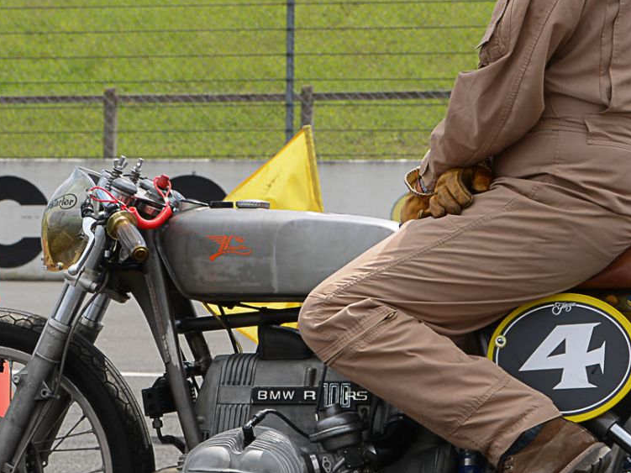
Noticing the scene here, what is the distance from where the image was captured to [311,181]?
20.4 feet

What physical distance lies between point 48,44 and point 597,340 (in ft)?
73.8

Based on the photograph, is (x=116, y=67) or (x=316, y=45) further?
(x=116, y=67)

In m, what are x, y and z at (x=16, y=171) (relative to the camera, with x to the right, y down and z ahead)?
(-2.43, -0.53, 14.22)

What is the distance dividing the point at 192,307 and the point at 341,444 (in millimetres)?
559

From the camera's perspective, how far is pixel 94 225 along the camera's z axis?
4029mm

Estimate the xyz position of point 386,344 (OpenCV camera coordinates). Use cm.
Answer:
(15, 22, 360)

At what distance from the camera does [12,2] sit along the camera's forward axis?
1776 centimetres

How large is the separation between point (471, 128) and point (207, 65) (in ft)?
62.8

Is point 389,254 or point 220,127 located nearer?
point 389,254

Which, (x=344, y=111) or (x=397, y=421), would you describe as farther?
(x=344, y=111)

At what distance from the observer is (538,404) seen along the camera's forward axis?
3.58 meters

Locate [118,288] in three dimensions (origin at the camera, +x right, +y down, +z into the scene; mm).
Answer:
(-467, 123, 4133)

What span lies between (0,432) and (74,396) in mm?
187

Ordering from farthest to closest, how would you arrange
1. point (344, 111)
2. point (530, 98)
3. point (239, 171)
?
point (344, 111), point (239, 171), point (530, 98)

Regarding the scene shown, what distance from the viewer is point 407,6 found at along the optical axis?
17242 mm

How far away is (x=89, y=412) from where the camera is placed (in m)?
4.12

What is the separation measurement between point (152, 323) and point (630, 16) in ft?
4.34

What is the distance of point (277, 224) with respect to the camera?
3.92 metres

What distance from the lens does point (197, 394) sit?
4.07 metres

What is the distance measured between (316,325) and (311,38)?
50.2 feet

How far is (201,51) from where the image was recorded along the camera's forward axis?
21.4 meters

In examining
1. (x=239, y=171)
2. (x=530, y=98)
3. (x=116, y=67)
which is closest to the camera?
(x=530, y=98)
